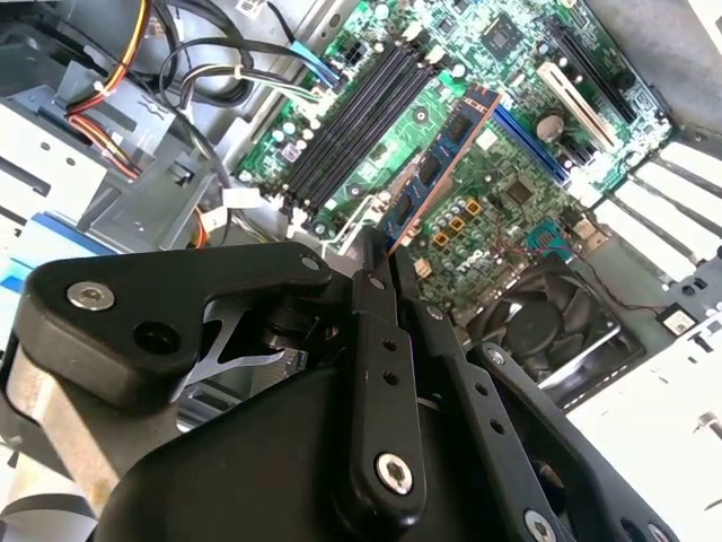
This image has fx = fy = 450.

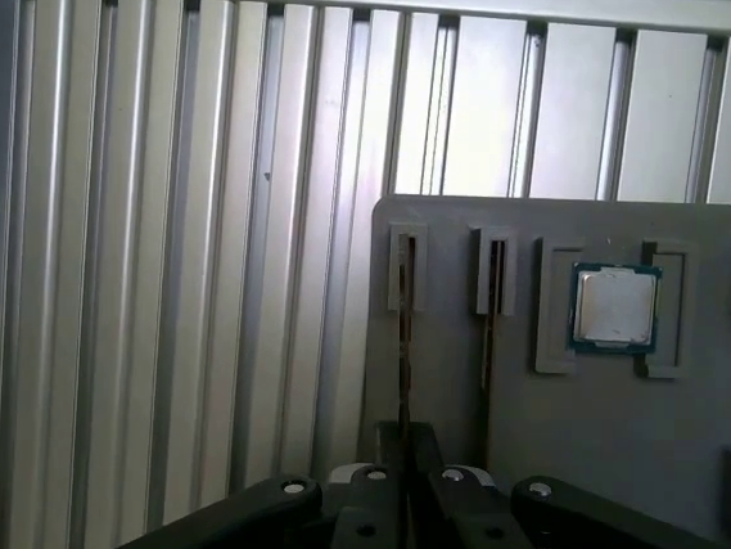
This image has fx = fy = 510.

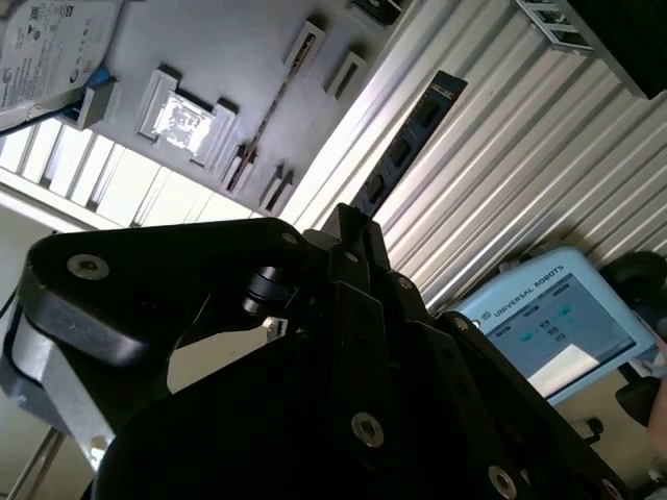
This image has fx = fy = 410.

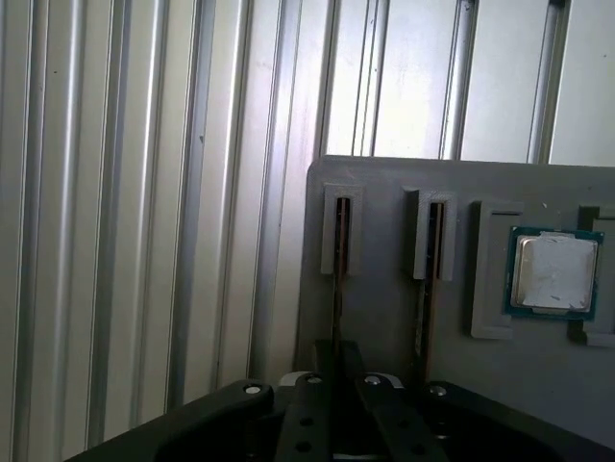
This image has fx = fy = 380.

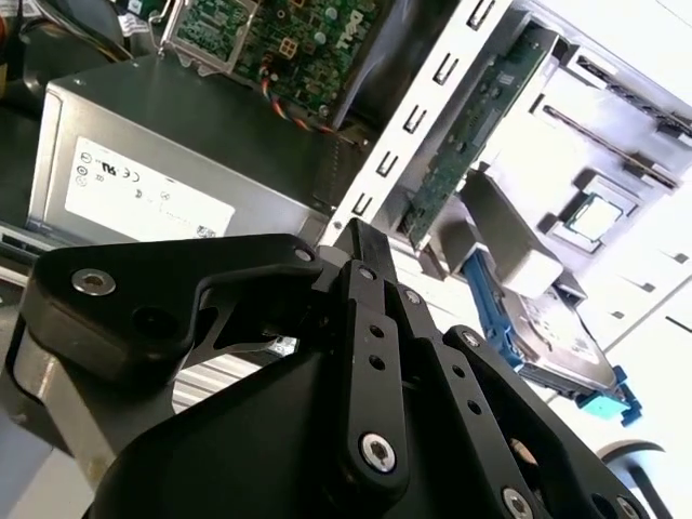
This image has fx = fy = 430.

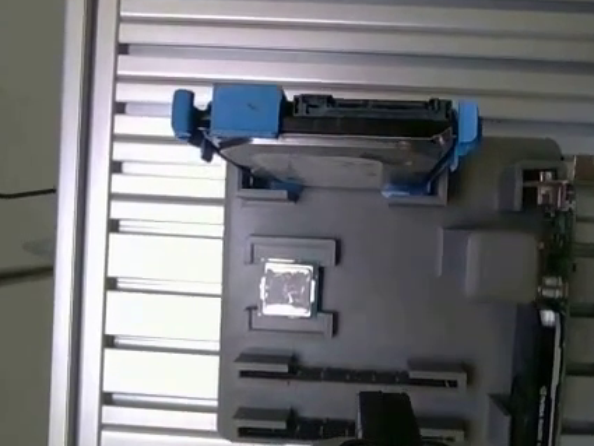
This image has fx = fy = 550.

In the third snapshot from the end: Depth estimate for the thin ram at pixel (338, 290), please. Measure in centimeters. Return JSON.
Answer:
{"value_cm": 16.1}
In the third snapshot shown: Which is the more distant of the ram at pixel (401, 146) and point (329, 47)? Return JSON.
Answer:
{"value": "point (329, 47)"}
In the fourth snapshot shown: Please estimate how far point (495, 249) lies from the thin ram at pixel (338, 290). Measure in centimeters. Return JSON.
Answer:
{"value_cm": 6.7}
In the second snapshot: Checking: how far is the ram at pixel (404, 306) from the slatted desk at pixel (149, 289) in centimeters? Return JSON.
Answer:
{"value_cm": 12.3}
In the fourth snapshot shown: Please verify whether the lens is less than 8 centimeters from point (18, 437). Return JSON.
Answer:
{"value": false}
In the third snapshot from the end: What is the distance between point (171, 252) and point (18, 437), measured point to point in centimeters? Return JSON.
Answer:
{"value_cm": 12.6}
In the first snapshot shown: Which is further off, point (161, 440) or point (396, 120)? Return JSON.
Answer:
{"value": "point (396, 120)"}
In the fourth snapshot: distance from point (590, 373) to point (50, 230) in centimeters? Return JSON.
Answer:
{"value_cm": 25.9}
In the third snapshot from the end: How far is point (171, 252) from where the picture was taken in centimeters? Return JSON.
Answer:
{"value_cm": 18.1}
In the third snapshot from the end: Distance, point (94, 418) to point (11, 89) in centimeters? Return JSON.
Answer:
{"value_cm": 16.6}
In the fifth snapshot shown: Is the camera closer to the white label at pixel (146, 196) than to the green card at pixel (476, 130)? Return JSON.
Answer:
{"value": true}
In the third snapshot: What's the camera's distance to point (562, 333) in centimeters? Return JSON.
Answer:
{"value_cm": 44.4}
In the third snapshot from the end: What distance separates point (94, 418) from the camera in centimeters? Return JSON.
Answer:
{"value_cm": 18.9}
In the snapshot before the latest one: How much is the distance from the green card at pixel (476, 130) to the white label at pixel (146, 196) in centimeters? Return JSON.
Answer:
{"value_cm": 20.9}
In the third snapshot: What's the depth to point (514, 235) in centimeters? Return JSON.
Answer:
{"value_cm": 41.1}
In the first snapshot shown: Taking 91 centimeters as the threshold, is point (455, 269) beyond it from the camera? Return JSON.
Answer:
{"value": false}
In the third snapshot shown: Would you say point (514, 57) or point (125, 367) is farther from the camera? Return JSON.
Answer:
{"value": "point (514, 57)"}
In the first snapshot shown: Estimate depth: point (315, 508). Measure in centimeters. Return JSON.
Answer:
{"value_cm": 6.1}
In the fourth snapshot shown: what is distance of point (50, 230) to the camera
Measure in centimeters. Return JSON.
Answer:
{"value_cm": 18.4}
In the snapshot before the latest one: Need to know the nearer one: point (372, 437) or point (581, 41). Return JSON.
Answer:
{"value": "point (372, 437)"}
